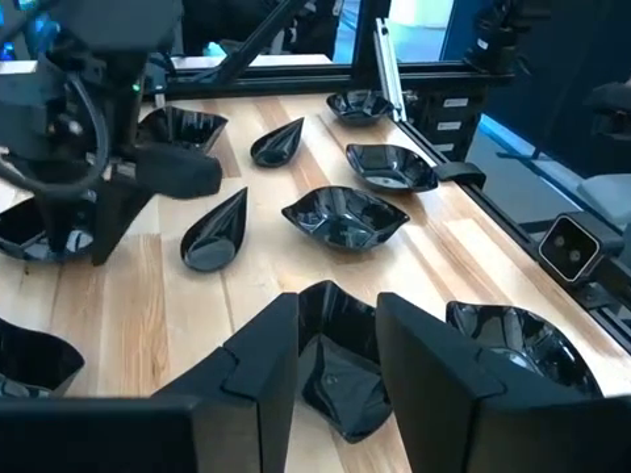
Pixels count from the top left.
### How long do you think the teardrop plate at (213, 229) is (centimetres)? Just the number.
6.5

### From where this photo was taken, how far away is the wavy plate at (338, 375) (centimetres)? Just the number.
27.1

### Guess how far the teardrop plate at (213, 229) is from the lens. Measure in centimetres. Just the number.
35.6

